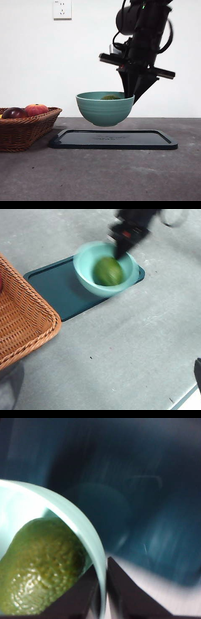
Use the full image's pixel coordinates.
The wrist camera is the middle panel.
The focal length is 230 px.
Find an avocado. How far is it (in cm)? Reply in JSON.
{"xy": [109, 272], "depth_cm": 50.4}
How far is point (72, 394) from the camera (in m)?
0.387
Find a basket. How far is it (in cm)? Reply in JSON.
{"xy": [0, 336], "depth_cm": 42.9}
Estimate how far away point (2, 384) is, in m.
0.101
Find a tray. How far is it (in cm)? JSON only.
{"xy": [63, 290], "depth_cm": 52.5}
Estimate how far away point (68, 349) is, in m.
0.439
